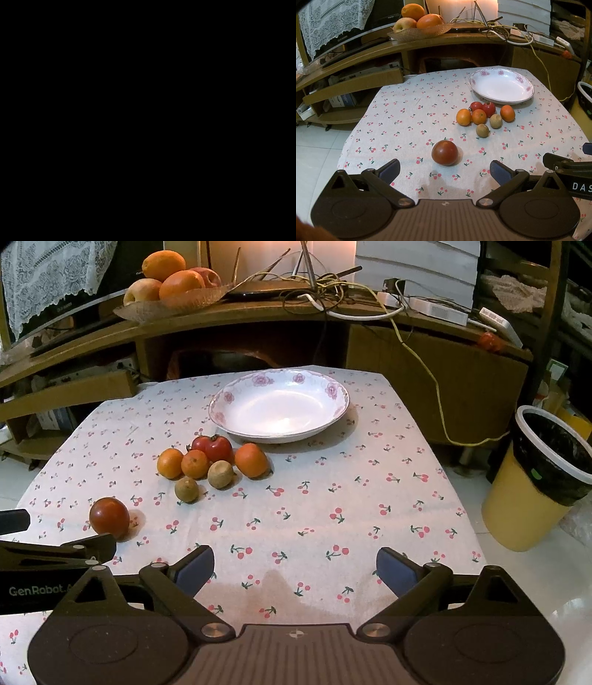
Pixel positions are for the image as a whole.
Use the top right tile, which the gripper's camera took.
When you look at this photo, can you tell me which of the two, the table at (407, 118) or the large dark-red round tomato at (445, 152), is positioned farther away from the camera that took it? The table
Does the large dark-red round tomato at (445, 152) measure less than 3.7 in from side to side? Yes
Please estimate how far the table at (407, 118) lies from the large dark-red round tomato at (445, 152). 0.153 m
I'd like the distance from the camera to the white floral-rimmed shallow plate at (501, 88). 0.357 m
